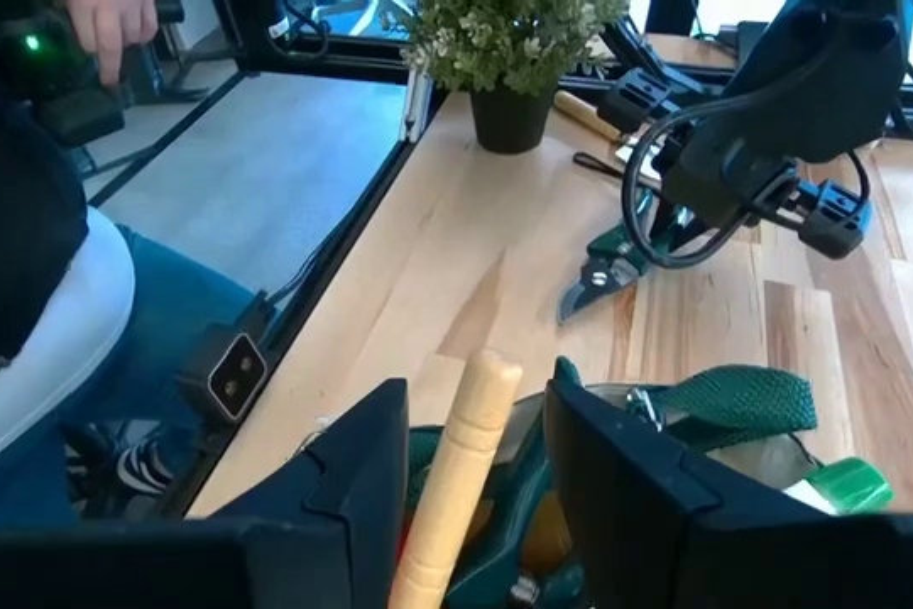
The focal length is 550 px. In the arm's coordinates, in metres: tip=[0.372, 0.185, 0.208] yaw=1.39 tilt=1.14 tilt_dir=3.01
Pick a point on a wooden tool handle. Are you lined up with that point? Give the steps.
Wooden tool handle: pixel (459, 457)
Going straight down, the gripper lands at: (499, 567)
Gap right in the picture: about -0.009 m
Gap up in the picture: about 0.010 m
Picture right, in the arm's axes = (cos(yaw), sin(yaw)) = (cos(1.39), sin(1.39)) = (0.180, 0.984)
Picture up, in the arm's axes = (-sin(yaw), cos(yaw)) = (-0.984, 0.180)
Move = gap right * picture right + gap up * picture up = -0.009 * (0.180, 0.984) + 0.010 * (-0.984, 0.180) = (-0.011, -0.007) m
New position = tip + move = (0.372, 0.185) + (-0.011, -0.007) = (0.361, 0.178) m
Length of the move = sqrt((-0.011)^2 + (-0.007)^2) = 0.013 m
Lined up (within 0.02 m)? 0.013 < 0.02, so yes
